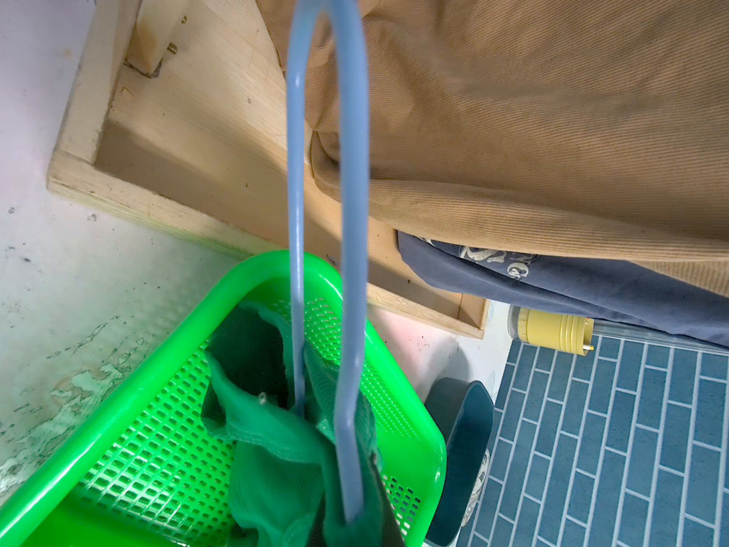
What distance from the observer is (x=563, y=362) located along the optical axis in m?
0.788

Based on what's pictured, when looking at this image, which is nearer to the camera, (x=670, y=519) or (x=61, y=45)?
(x=61, y=45)

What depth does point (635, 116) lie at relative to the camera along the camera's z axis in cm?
16.8

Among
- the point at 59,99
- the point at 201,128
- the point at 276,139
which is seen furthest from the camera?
the point at 276,139

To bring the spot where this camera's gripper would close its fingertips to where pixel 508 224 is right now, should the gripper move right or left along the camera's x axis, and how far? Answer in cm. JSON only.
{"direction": "right", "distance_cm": 8.9}

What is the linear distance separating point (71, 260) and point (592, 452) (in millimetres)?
931

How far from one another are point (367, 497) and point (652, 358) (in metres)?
0.911

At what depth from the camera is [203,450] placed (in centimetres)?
25.5

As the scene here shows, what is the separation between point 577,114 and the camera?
18.2cm

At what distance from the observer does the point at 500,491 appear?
0.731 meters

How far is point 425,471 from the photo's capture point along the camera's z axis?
1.227ft

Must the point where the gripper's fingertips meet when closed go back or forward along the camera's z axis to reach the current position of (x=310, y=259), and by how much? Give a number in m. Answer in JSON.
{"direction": "forward", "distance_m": 0.123}

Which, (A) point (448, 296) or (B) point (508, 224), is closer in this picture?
(B) point (508, 224)

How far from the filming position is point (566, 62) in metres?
0.194

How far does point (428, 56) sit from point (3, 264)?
0.312 m

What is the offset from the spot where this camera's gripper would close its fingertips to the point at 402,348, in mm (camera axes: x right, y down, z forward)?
(60, 52, 371)

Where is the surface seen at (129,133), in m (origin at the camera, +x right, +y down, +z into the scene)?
(-0.166, -0.091, 0.215)

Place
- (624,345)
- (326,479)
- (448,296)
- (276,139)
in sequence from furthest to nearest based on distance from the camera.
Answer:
(624,345)
(448,296)
(276,139)
(326,479)

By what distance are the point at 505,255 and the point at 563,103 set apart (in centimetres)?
14.7

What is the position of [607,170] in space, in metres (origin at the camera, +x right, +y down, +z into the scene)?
(0.131, -0.051, 0.175)

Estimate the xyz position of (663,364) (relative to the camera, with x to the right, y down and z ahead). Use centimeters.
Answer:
(65.6, 18.9, 69.0)

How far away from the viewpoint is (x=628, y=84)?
0.570 feet

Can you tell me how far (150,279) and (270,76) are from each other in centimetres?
19.6

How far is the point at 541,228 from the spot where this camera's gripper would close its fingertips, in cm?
15.6

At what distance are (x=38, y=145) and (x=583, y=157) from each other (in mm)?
323

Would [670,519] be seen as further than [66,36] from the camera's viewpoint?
Yes

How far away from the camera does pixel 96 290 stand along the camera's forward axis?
205 millimetres
